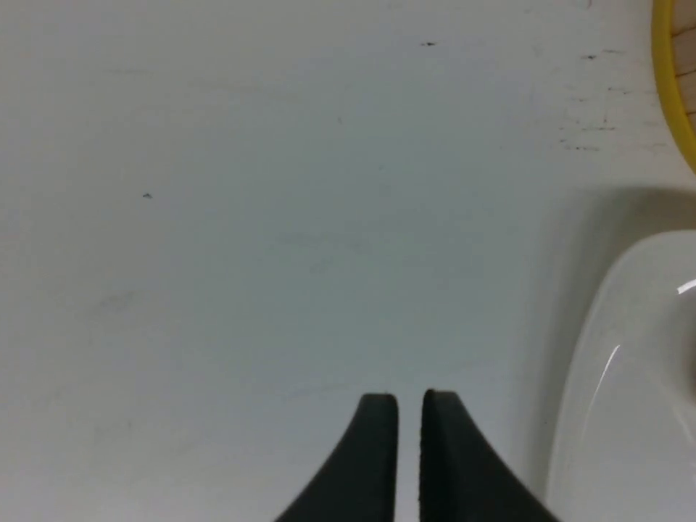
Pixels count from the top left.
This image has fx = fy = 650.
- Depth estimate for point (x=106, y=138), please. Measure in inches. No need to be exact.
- About 12in.
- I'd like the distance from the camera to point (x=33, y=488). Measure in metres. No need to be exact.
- Its depth is about 0.30m.
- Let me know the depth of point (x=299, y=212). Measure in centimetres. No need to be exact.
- It's roughly 31cm from the lens.
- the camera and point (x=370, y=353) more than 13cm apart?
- yes
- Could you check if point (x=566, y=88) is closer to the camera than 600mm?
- yes
